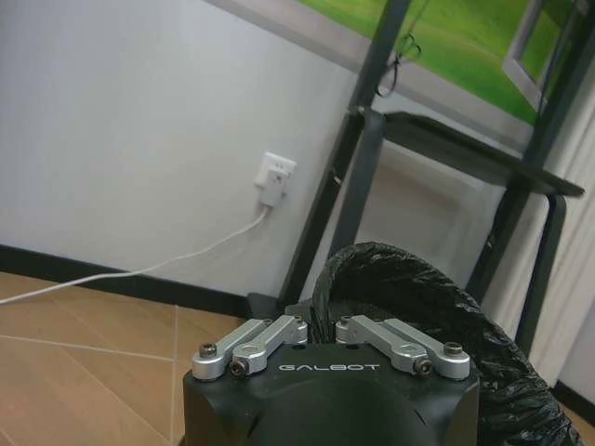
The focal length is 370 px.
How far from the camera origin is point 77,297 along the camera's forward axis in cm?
79.2

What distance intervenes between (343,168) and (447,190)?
41.8cm

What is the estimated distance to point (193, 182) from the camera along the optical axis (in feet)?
2.830

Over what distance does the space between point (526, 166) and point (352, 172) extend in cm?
36.7

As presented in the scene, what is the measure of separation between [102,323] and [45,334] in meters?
0.105

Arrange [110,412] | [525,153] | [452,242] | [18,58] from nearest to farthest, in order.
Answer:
[110,412]
[18,58]
[525,153]
[452,242]

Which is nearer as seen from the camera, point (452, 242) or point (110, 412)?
point (110, 412)

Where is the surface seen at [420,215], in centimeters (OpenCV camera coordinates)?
(35.5, -4.0, 106.6)

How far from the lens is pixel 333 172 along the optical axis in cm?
81.5

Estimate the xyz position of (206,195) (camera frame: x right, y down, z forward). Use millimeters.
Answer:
(-219, -79, 879)

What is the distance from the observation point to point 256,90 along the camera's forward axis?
849 mm

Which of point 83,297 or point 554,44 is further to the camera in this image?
point 554,44

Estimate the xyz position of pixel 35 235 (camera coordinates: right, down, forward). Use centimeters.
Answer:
(-57.3, 1.5, 79.6)

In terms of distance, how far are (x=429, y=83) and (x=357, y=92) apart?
292 mm

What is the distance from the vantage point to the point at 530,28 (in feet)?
3.321

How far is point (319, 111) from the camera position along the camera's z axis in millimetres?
904

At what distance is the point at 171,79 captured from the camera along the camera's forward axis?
2.603 feet

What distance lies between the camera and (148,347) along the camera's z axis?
2.349ft

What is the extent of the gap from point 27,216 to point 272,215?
53.9cm

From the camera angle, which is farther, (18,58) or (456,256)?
(456,256)

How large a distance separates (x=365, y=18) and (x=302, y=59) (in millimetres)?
189

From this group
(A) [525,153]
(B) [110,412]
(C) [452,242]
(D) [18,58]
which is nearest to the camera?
(B) [110,412]

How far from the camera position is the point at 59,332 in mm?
667
